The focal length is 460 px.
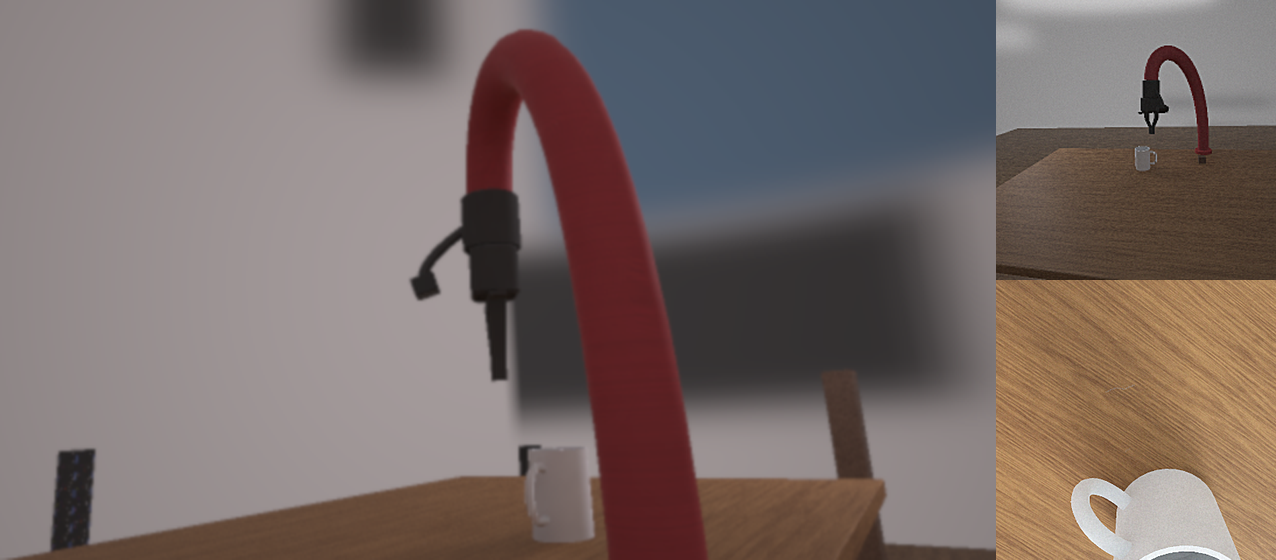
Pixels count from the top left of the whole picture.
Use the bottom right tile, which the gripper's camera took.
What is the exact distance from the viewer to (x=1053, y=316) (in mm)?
283

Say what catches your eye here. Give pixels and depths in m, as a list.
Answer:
- mug (1166, 527): 0.231 m

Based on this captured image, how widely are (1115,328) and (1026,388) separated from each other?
0.069m

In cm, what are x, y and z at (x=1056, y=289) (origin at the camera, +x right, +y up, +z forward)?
(-4.8, 7.9, 27.9)

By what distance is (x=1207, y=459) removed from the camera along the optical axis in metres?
0.308

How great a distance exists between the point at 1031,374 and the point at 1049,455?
0.055 metres

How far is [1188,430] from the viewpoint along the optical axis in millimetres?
303

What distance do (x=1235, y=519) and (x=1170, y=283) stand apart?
166 millimetres

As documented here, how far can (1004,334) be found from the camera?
0.286m

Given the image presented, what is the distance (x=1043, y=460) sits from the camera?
0.307m

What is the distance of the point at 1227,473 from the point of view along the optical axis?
311 mm

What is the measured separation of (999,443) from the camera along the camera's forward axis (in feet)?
0.996

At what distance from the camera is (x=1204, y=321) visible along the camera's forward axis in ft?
0.934

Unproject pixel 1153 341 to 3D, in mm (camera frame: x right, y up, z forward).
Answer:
(11, 49, 288)
